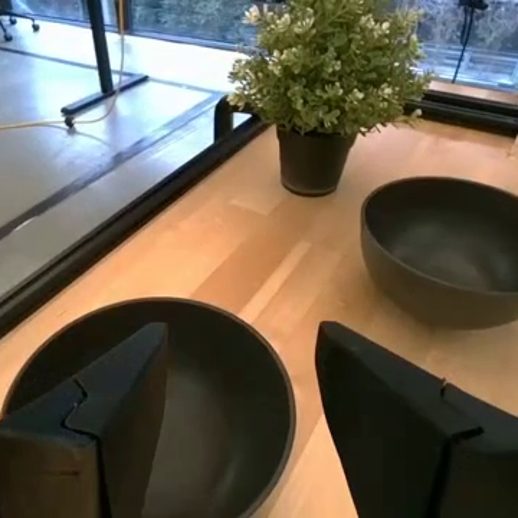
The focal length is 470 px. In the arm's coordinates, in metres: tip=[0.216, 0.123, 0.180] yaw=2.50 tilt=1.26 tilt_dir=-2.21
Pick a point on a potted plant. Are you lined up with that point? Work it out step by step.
Potted plant: pixel (328, 78)
Spot straight below the gripper: below the picture
Error right in the picture ≈ 0.102 m
Error up in the picture ≈ 0.348 m
Picture right, in the arm's axes = (cos(yaw), sin(yaw)) = (cos(2.50), sin(2.50)) = (-0.801, 0.598)
Picture up, in the arm's axes = (-sin(yaw), cos(yaw)) = (-0.598, -0.801)
Move = error right × picture right + error up × picture up = 0.102 × (-0.801, 0.598) + 0.348 × (-0.598, -0.801) = (-0.290, -0.218) m
New position = tip + move = (0.216, 0.123) + (-0.290, -0.218) = (-0.074, -0.095) m
Length of the move = √((-0.290)² + (-0.218)²) = 0.363 m
Lined up (within 0.02 m)? 0.363 ≥ 0.02, so no
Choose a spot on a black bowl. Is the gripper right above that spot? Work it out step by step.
Black bowl: pixel (472, 256)
Spot straight below the gripper: below the picture
Error right in the picture ≈ 0.230 m
Error up in the picture ≈ 0.254 m
Picture right, in the arm's axes = (cos(yaw), sin(yaw)) = (cos(2.50), sin(2.50)) = (-0.801, 0.598)
Picture up, in the arm's axes = (-sin(yaw), cos(yaw)) = (-0.598, -0.801)
Move = error right × picture right + error up × picture up = 0.230 × (-0.801, 0.598) + 0.254 × (-0.598, -0.801) = (-0.336, -0.066) m
New position = tip + move = (0.216, 0.123) + (-0.336, -0.066) = (-0.120, 0.057) m
Length of the move = √((-0.336)² + (-0.066)²) = 0.342 m
Lined up (within 0.02 m)? 0.342 ≥ 0.02, so no
